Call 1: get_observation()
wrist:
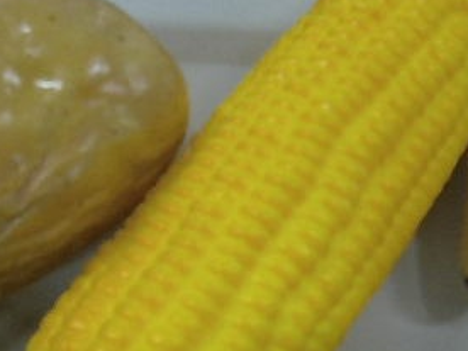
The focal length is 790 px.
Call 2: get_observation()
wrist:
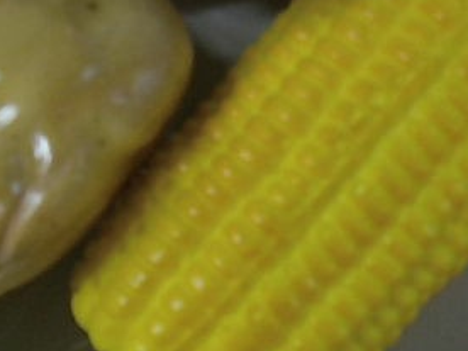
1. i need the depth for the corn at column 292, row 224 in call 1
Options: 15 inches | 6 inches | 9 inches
6 inches
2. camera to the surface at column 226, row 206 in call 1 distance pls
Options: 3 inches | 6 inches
6 inches
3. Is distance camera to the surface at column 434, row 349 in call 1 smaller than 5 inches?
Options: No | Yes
No
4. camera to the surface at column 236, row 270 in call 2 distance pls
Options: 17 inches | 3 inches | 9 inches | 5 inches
5 inches
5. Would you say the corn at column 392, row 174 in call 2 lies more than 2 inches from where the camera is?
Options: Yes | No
Yes
